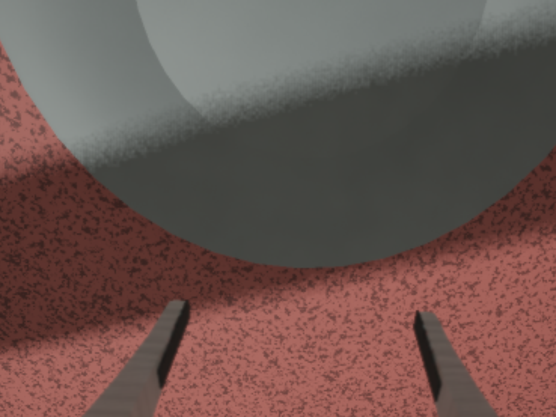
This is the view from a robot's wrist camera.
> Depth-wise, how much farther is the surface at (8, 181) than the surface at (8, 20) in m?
0.037
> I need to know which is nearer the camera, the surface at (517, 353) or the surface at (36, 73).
surface at (36, 73)
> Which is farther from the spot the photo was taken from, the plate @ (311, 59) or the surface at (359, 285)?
surface at (359, 285)
